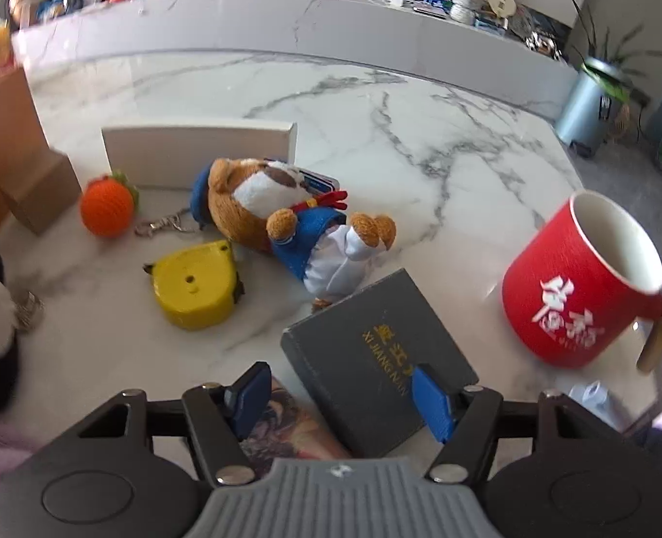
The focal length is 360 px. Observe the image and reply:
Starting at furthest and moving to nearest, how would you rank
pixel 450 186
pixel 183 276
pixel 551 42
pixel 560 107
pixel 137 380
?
pixel 560 107, pixel 551 42, pixel 450 186, pixel 183 276, pixel 137 380

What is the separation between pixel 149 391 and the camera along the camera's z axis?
0.600 feet

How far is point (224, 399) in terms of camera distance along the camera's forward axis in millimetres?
92

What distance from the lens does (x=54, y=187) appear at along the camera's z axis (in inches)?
9.22

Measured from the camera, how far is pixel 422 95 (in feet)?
1.451

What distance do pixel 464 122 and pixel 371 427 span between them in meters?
0.395

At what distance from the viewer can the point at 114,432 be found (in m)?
0.070

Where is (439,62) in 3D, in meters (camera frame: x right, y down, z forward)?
(0.496, -0.972, 1.452)

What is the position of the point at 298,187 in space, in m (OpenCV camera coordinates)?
(-0.020, -0.050, 0.219)

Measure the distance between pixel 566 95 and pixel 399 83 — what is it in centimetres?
155.8

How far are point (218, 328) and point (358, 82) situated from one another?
1.249 feet

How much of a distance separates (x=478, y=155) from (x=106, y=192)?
14.27 inches

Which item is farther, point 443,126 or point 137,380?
point 443,126

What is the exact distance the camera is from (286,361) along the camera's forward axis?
0.671 ft

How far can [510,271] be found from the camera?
23.6 centimetres

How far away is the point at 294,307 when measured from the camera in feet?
0.744

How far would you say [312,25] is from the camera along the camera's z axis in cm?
140.0

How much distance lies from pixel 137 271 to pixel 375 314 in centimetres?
16.8

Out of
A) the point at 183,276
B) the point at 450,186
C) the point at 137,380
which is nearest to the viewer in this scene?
the point at 137,380

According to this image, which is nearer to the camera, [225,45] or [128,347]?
[128,347]

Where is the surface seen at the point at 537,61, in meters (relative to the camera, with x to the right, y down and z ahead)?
(0.964, -0.998, 1.306)

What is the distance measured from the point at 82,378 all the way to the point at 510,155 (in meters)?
0.465

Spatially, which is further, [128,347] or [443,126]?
[443,126]
